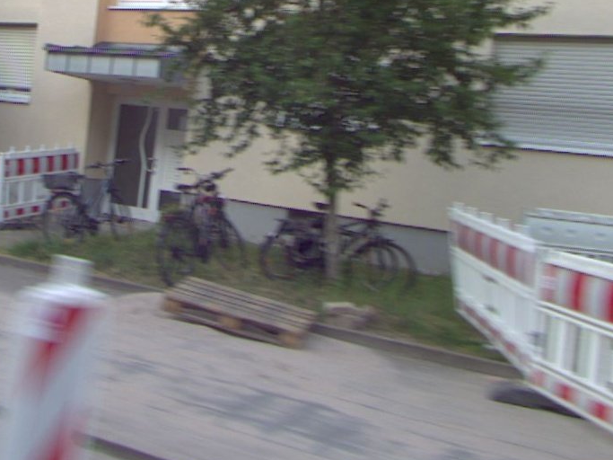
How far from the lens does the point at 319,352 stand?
7.52 m

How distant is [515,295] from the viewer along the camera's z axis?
738 centimetres

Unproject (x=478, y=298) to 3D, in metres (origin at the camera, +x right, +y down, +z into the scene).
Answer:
(1.48, 0.58, 8.34)

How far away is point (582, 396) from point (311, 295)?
3380mm

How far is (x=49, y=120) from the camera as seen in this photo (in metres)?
15.0

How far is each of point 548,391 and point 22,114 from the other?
11.3 m

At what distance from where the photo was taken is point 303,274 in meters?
9.65

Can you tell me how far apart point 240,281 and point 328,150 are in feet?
5.31

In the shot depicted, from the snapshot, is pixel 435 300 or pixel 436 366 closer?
pixel 436 366

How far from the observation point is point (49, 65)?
13.6 metres

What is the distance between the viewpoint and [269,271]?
31.8 ft

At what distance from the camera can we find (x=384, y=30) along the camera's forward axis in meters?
8.40

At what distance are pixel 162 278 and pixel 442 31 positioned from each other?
12.0 ft

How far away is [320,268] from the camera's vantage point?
32.2 ft

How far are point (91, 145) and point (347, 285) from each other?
6.53m

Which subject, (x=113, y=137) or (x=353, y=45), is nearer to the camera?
(x=353, y=45)

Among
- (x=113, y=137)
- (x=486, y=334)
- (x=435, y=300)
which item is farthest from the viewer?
(x=113, y=137)

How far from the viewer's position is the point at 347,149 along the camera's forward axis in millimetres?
9222

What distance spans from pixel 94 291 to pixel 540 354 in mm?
4259

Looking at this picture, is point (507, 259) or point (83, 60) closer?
point (507, 259)

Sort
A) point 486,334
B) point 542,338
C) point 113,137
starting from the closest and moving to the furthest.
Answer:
1. point 542,338
2. point 486,334
3. point 113,137

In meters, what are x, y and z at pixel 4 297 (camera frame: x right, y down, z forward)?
(-2.72, 0.60, 7.74)

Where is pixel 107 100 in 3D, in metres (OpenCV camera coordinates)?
(-3.44, -2.16, 14.94)
